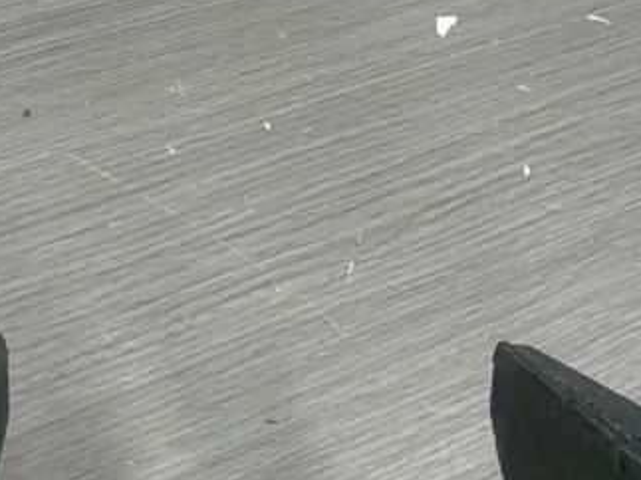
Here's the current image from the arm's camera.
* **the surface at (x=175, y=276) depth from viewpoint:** 27 centimetres
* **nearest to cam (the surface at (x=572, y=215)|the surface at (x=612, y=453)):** The surface at (x=612, y=453)
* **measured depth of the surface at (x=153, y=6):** 30 centimetres
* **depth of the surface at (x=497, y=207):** 31 centimetres
